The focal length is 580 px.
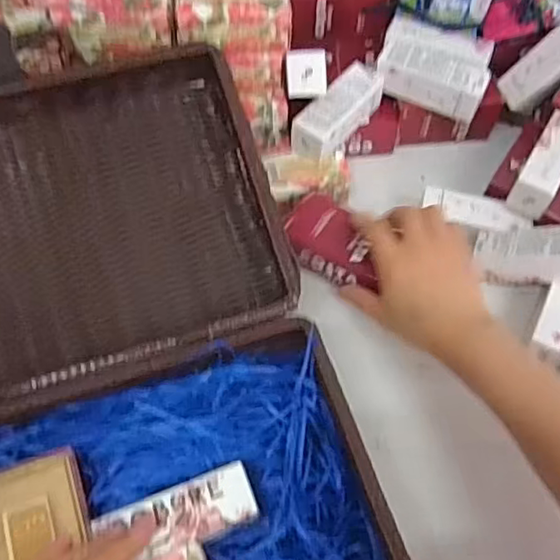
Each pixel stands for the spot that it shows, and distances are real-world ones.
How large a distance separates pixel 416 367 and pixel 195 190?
0.23 metres

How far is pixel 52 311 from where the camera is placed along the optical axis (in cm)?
44.2

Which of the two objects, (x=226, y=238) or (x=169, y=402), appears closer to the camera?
(x=169, y=402)

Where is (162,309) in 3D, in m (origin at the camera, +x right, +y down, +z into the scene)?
(-0.091, 0.023, 0.456)

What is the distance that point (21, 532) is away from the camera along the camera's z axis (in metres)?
0.36

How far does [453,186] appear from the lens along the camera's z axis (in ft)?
1.87

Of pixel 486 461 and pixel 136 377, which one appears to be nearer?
pixel 136 377

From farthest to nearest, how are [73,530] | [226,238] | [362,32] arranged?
[362,32], [226,238], [73,530]

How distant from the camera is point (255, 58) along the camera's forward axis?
50.5cm

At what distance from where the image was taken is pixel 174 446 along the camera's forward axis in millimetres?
388

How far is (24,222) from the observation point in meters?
0.45

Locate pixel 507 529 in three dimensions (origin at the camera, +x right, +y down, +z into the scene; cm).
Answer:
(16.7, 18.3, 40.9)

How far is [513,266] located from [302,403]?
0.23m

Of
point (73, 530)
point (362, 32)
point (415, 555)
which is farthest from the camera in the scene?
point (362, 32)

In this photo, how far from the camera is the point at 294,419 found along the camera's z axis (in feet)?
1.28

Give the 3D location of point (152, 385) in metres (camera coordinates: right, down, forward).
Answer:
(-0.085, 0.071, 0.389)

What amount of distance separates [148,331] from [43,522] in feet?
0.49

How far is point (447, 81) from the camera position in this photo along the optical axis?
0.54m

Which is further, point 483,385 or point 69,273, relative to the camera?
point 69,273

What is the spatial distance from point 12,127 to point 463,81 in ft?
1.28

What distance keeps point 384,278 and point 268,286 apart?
0.09 m

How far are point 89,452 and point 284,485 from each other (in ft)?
0.44

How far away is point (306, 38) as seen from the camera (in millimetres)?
636
